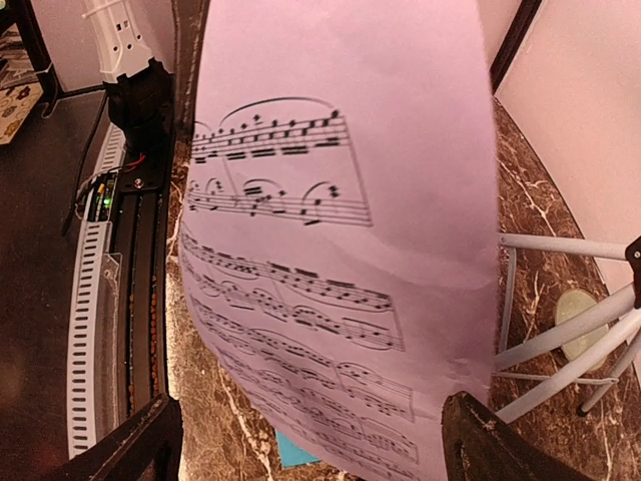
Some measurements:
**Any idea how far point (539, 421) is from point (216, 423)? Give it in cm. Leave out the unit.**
40.2

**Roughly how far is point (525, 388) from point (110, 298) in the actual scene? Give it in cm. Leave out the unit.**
53.8

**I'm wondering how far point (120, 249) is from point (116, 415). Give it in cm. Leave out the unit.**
20.7

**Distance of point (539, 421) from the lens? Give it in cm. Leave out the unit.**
34.0

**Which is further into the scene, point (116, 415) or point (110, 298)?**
point (110, 298)

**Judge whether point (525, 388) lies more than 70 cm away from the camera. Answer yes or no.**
no

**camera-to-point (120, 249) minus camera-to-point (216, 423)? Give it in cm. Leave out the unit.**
8.3

